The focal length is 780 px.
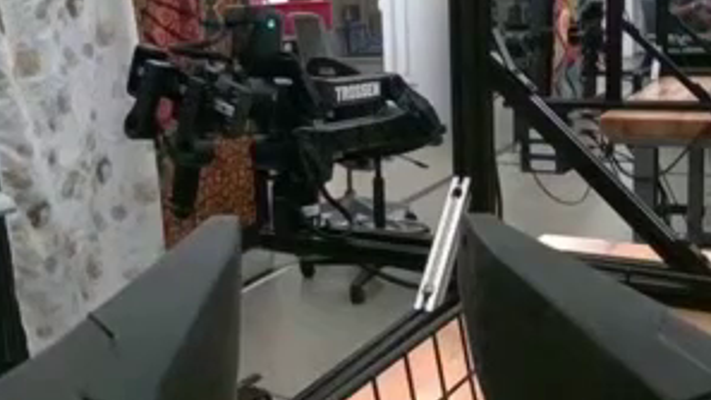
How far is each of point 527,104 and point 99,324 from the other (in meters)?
0.765

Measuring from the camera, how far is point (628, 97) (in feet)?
7.826

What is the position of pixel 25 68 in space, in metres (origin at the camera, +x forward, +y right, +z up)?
(2.667, -1.215, 0.482)

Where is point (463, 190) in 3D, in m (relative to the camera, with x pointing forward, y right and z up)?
(0.842, 0.113, 0.013)

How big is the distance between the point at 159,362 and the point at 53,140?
3.027 m

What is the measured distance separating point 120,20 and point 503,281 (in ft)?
11.045

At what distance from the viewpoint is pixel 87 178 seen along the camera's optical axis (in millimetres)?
3070

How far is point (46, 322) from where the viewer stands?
2.896m

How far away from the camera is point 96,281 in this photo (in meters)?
3.201

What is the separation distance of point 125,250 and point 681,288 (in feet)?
9.646

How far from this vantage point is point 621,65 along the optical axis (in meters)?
2.242

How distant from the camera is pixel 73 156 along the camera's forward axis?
2.973 metres

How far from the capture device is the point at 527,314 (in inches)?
3.53

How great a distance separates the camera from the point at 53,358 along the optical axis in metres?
0.064

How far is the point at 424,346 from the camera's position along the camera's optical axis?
2.348 feet

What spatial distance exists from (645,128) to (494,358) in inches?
84.19

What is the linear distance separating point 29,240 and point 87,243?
354mm

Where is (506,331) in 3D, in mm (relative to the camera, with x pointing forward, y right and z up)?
(96, 18, -16)
